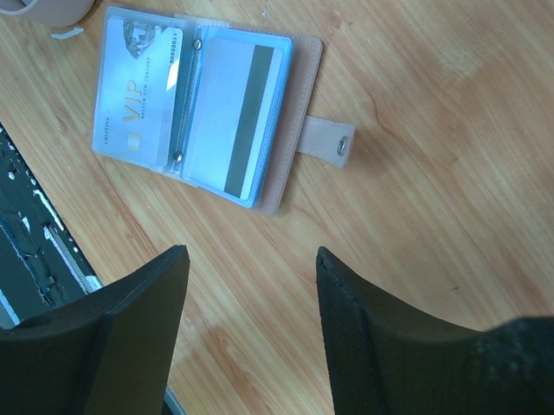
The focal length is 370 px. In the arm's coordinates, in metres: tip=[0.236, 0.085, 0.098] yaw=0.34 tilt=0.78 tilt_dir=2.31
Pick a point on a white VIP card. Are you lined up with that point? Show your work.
White VIP card: at (143, 42)
Spot straight below the gripper: (304, 216)
Offset right in the picture ≈ -0.101 m
Offset up in the picture ≈ 0.106 m
Picture right, in the arm's axes = (cos(yaw), sin(yaw)) = (cos(0.34), sin(0.34)) = (0.943, 0.333)
Picture up, in the arm's axes = (-sin(yaw), cos(yaw)) = (-0.333, 0.943)
Move = offset right × picture right + offset up × picture up = -0.101 × (0.943, 0.333) + 0.106 × (-0.333, 0.943) = (-0.131, 0.066) m
Goal = tip + move = (0.236, 0.085) + (-0.131, 0.066) = (0.105, 0.151) m
Length of the move = √((-0.131)² + 0.066²) = 0.147 m
Lined up (within 0.02 m)? 0.147 ≥ 0.02, so no
